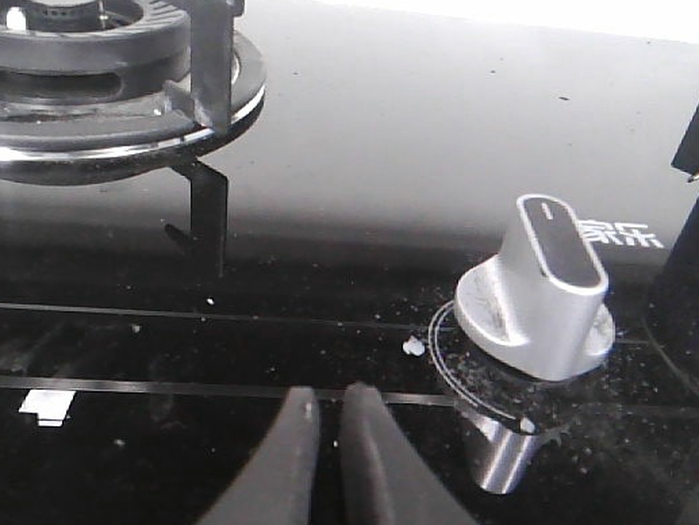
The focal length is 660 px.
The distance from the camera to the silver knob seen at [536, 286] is 16.7 centimeters.
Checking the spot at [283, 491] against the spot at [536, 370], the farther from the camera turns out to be the spot at [536, 370].
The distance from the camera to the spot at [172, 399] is 16.7 centimeters.
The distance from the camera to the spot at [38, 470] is 14.7 centimeters.
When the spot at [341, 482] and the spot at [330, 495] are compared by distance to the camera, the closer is the spot at [341, 482].
